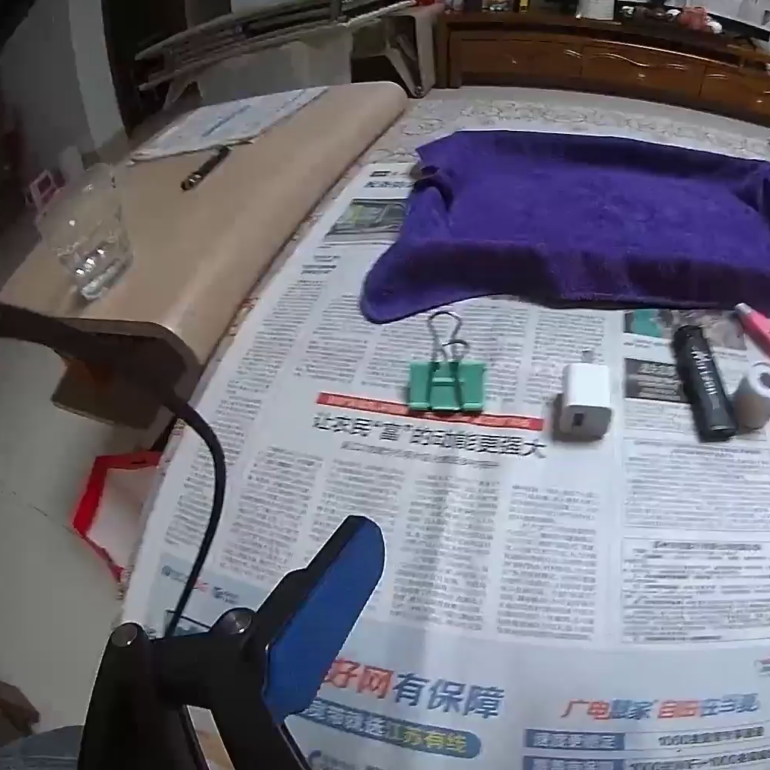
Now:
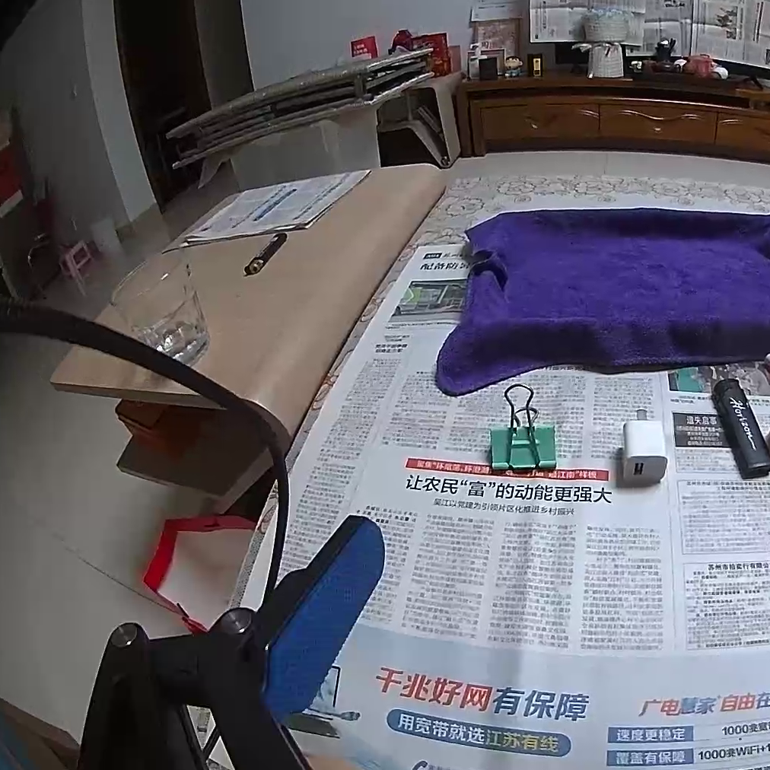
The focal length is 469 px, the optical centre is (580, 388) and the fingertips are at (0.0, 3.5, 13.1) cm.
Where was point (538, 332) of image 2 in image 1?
[479, 256]
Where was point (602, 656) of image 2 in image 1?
[521, 643]
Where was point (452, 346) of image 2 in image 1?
[382, 267]
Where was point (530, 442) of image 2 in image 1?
[454, 380]
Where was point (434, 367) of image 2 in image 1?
[361, 291]
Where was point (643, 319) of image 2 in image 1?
[599, 251]
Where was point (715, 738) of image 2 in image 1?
[650, 748]
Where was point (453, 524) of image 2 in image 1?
[360, 472]
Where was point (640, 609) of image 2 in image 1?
[568, 590]
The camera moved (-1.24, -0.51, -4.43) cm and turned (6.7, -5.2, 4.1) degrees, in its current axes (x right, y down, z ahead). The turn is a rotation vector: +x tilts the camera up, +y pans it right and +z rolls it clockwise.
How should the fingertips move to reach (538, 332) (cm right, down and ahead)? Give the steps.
Same point in image 1: (479, 256)
Lens distortion: too large to triangulate
Estimated depth ≈ 34.7 cm
Right of the camera = (x - centre x) * depth / focal length = (538 - 580) * 34.7 / 469 = -3.1 cm
Down from the camera = (y - centre y) * depth / focal length = (332 - 388) * 34.7 / 469 = -4.1 cm
From the fingertips = (right, down, depth) - fingertips = (-3.1, -4.1, 34.7) - (0.0, 3.5, 13.1) = (-3.1, -7.6, 21.6) cm
Between the fingers? no
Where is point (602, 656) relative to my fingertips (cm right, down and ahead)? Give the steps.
Same point in image 1: (521, 643)
Lens distortion: too large to triangulate
Estimated depth ≈ 21.1 cm
Right of the camera ≈ 1.1 cm
Down from the camera ≈ 13.7 cm
From the fingertips = (right, down, depth) - fingertips = (1.1, 13.7, 21.1) - (0.0, 3.5, 13.1) = (1.1, 10.2, 8.0) cm
Between the fingers? no
